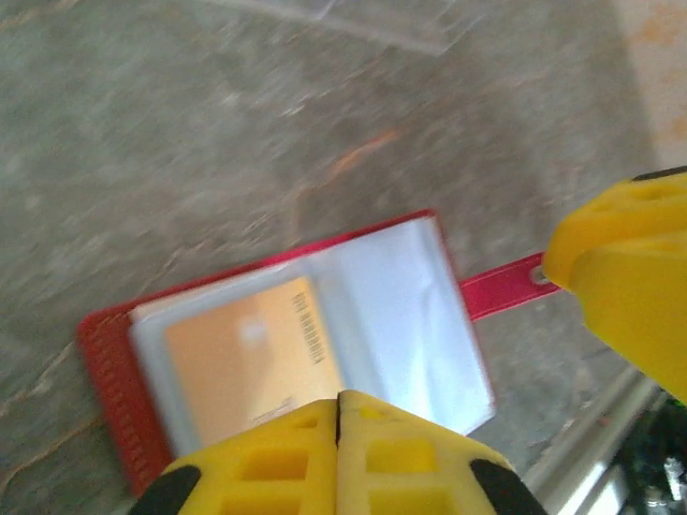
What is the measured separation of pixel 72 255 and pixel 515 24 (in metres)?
0.360

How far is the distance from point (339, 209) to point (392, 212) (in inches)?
1.26

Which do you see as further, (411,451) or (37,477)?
(37,477)

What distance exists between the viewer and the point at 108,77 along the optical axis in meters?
0.128

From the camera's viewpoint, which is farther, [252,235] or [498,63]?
[498,63]

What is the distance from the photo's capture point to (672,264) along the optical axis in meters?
0.075

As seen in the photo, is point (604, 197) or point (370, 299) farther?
point (370, 299)

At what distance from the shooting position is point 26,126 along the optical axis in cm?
11.3

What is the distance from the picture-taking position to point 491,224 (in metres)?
0.252

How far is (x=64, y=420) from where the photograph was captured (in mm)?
106

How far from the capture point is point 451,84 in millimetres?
255

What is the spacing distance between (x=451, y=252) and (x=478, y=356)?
54mm

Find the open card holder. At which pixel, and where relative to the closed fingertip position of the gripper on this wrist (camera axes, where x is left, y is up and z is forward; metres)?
(108, 355), offset (0.063, 0.008, 0.020)

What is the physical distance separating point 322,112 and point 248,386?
0.118 meters

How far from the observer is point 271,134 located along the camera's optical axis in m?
0.163

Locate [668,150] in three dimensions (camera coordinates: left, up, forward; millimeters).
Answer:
(-459, 150, 581)

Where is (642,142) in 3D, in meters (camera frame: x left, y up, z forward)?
(-0.374, 0.143, 0.513)

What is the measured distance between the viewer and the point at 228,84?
0.155m
